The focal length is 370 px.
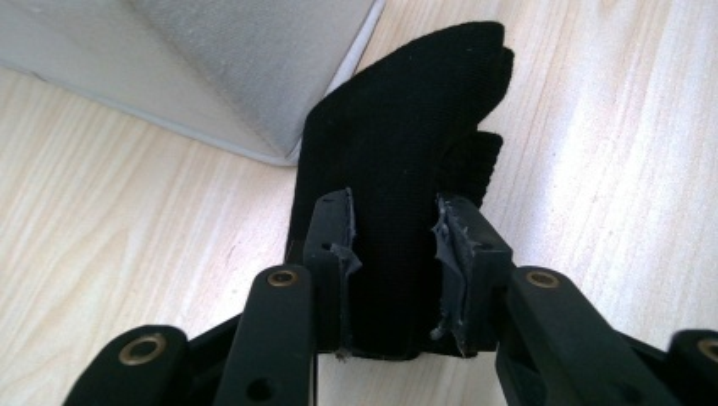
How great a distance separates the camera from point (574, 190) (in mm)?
136

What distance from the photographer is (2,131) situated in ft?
0.71

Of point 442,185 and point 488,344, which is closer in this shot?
point 488,344

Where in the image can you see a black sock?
(407, 193)

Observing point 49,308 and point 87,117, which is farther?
point 87,117

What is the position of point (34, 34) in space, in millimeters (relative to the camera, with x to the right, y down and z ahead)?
(-112, -58, 126)

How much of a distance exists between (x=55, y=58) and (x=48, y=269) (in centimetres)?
10.1

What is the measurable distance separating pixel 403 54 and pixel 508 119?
6.2 centimetres

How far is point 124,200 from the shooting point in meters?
0.18

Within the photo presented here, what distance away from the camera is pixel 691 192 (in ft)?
0.42

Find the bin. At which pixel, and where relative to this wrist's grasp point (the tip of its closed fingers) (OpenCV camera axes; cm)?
(256, 76), offset (-4.2, -4.8, 0.3)

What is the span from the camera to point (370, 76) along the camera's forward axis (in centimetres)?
11.8

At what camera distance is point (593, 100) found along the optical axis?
0.14 metres

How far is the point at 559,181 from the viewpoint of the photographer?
13.8 cm

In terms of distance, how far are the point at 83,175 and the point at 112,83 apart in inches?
2.75

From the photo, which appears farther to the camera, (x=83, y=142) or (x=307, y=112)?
(x=83, y=142)

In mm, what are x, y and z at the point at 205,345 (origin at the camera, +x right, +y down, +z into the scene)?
(-28, 26, 66)

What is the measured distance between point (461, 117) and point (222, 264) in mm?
116

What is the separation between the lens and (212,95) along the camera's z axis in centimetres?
11.2
